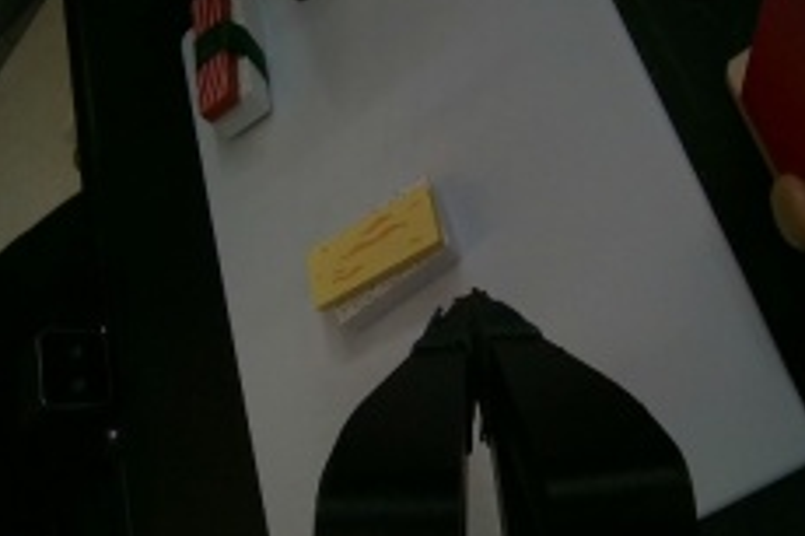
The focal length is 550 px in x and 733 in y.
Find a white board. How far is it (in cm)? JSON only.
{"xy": [484, 50], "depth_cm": 31.9}
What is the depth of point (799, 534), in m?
0.226
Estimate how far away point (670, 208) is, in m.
0.265
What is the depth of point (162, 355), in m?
0.359
